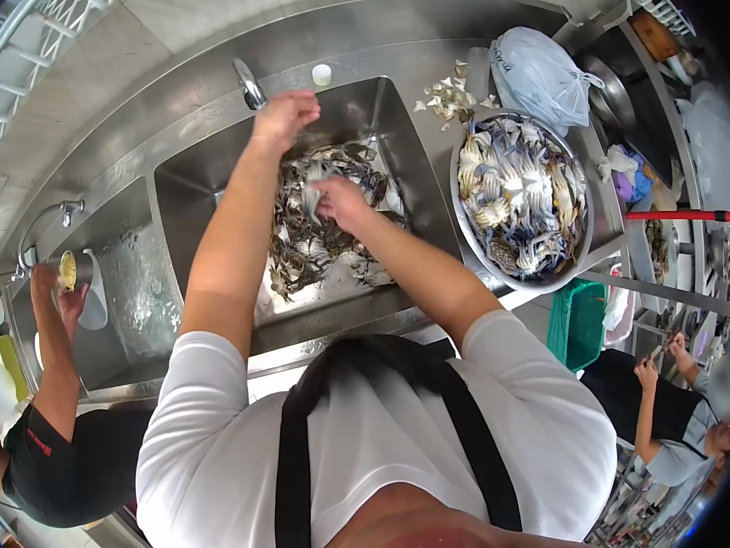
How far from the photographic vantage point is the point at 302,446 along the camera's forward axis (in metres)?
0.188

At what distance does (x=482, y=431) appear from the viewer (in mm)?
177

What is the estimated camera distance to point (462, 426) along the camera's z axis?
0.188 meters

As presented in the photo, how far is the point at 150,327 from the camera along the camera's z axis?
28.54 inches

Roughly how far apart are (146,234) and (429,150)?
33.66 inches

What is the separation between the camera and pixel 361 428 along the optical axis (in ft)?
0.668

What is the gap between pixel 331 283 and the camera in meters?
0.902

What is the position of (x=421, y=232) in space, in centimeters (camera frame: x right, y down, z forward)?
(17.4, -12.6, 84.3)

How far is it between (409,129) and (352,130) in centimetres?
34.1

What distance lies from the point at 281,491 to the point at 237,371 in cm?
12.8

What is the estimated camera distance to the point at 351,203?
18.01 inches

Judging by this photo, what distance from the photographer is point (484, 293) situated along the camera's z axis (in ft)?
1.148

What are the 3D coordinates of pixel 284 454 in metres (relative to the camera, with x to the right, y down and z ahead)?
(-0.058, 0.138, 0.175)

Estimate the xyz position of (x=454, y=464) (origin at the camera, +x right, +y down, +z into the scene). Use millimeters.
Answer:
(66, 132, 157)

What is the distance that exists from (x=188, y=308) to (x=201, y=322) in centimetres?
3.0

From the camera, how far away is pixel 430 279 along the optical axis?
375mm
